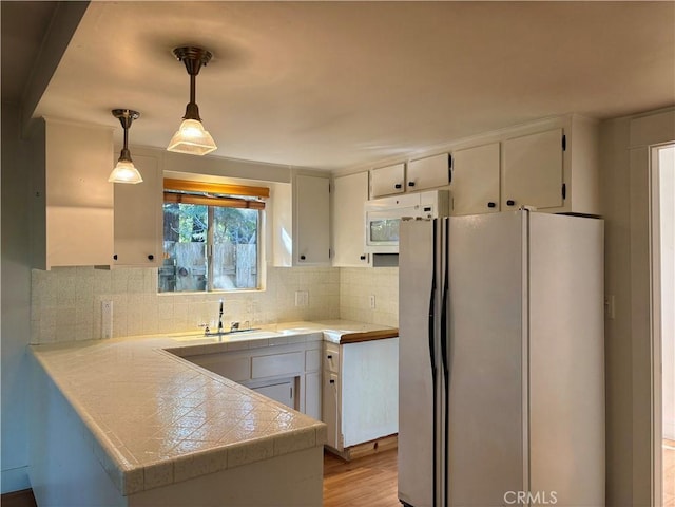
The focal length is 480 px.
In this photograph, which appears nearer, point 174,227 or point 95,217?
point 95,217

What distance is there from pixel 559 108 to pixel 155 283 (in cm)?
285

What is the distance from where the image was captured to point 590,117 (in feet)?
8.23

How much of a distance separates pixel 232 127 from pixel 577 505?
2.69m

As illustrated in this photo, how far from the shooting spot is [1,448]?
2.83 meters

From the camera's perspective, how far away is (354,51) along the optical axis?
1686 mm

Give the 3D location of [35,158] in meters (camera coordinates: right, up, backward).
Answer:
(-1.77, 0.55, -2.78)

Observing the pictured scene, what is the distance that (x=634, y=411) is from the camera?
96.9 inches

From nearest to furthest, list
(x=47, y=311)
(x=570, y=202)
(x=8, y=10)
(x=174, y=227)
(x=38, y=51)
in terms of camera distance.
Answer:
(x=8, y=10) → (x=38, y=51) → (x=570, y=202) → (x=47, y=311) → (x=174, y=227)

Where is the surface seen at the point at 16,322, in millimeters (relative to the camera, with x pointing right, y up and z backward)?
(-1953, -420, -2895)

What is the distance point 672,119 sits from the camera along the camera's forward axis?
2330 millimetres

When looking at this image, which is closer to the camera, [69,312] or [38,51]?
[38,51]

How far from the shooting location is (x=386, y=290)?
13.1 ft

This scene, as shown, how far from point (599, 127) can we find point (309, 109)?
1583 millimetres

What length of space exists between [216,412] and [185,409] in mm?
118

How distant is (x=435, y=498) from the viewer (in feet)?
8.43

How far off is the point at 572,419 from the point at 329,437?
180 cm

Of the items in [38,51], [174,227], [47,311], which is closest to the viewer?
[38,51]

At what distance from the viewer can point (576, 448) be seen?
2373 mm

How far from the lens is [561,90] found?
2105 mm

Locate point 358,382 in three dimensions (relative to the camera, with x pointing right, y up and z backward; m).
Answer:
(0.15, -0.97, -3.57)

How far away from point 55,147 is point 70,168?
127 millimetres
